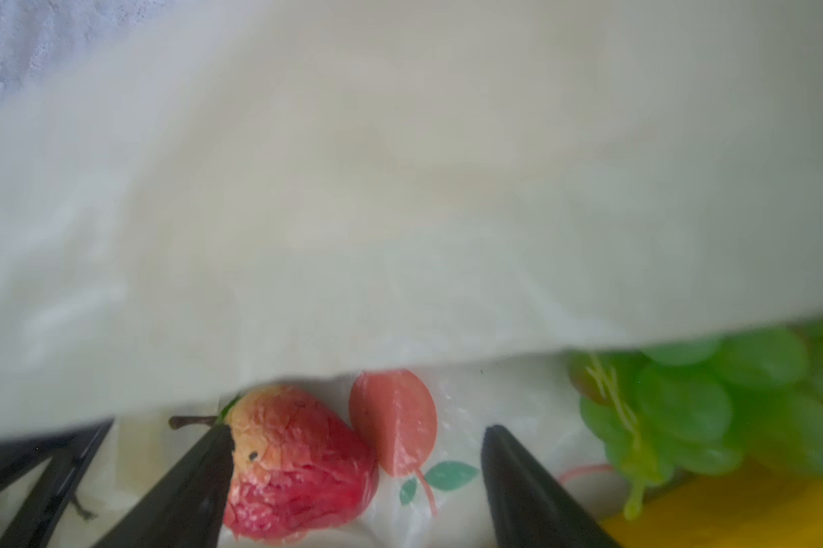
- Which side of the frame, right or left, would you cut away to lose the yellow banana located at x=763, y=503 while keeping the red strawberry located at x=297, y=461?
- Right.
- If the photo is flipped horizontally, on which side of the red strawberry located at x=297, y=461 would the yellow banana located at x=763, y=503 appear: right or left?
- Left.
